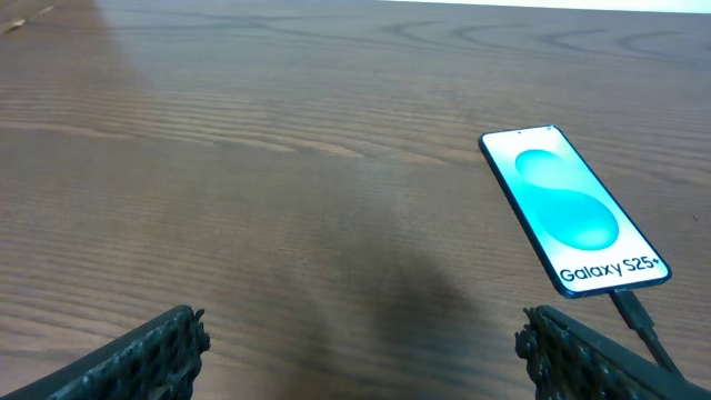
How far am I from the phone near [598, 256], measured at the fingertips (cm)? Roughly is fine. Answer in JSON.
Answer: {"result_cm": 22}
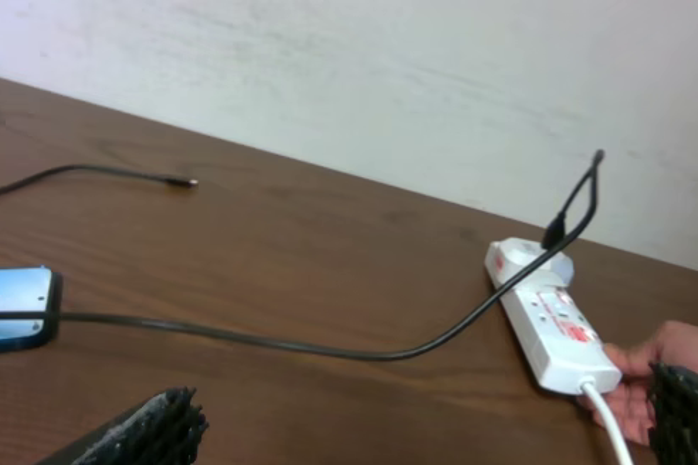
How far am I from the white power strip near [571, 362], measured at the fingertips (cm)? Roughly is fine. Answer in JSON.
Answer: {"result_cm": 25}
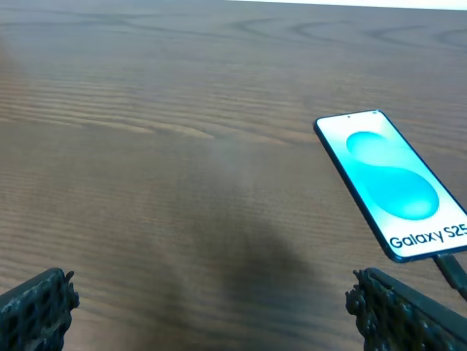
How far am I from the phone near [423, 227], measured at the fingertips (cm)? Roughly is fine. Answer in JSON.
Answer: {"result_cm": 22}
